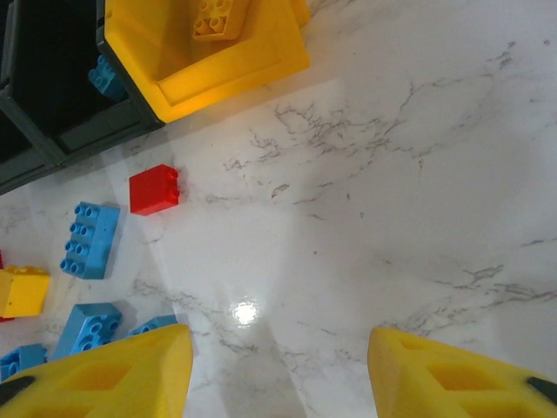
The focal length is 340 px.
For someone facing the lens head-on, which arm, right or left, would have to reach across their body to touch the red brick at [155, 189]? left
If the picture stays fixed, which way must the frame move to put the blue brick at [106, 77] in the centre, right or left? left
